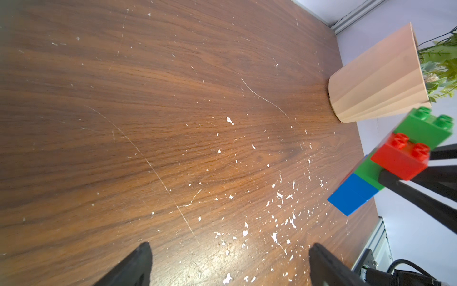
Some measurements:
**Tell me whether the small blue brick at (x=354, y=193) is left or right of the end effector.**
Easy: right.

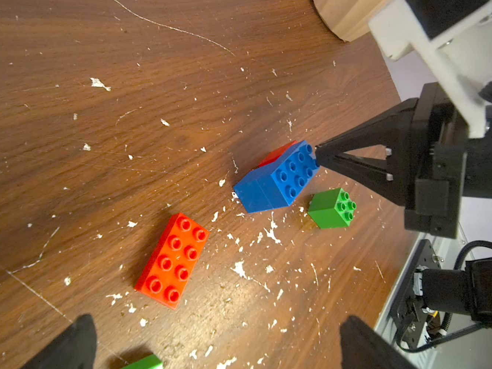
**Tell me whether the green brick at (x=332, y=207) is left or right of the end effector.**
Easy: right.

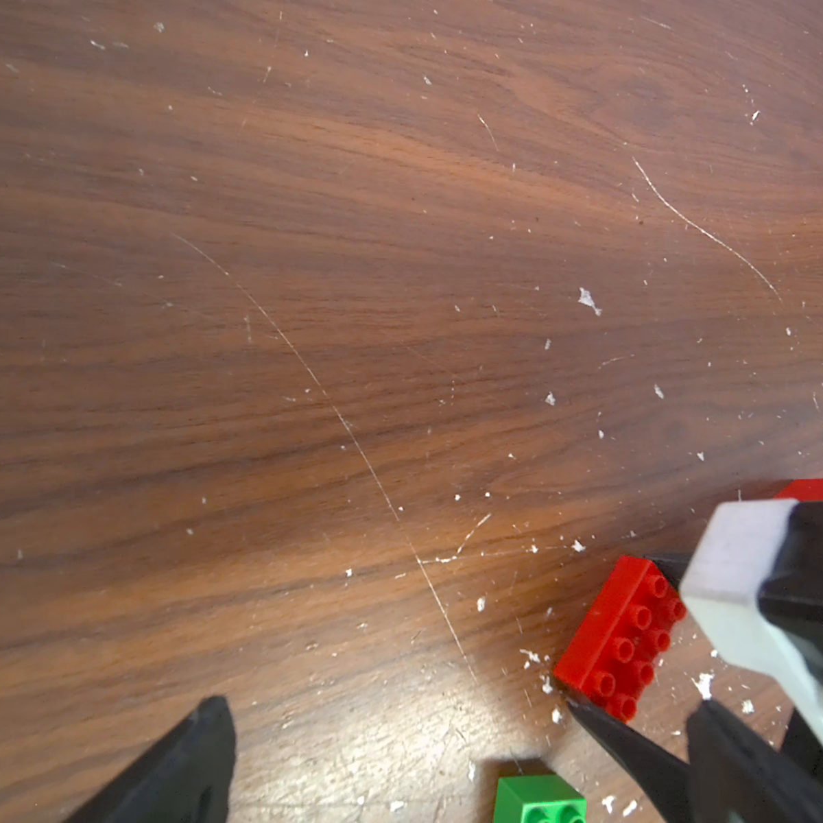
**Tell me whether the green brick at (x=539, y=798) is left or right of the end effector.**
Easy: right.

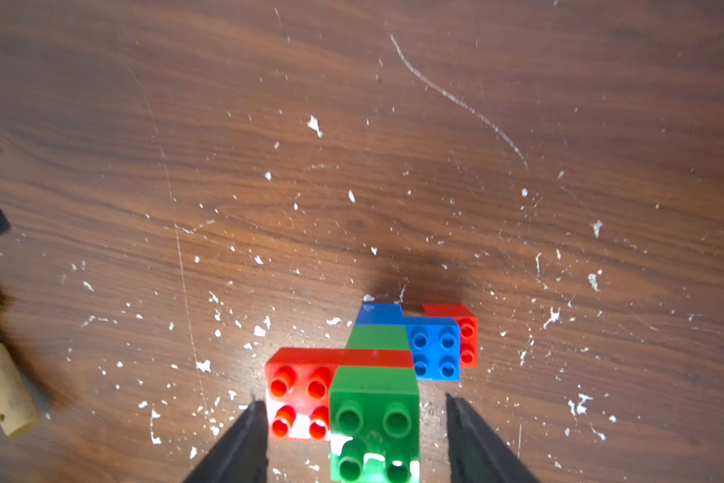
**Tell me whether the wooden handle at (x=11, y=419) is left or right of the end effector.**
Easy: left.

